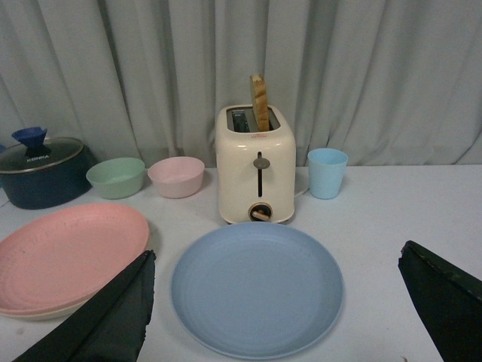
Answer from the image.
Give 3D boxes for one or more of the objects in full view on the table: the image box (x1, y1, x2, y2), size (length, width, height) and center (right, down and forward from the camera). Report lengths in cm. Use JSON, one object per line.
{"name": "blue plate", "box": [171, 222, 343, 360], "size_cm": [22.0, 20.5, 2.7], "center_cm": [2.1, 13.7, 41.1]}

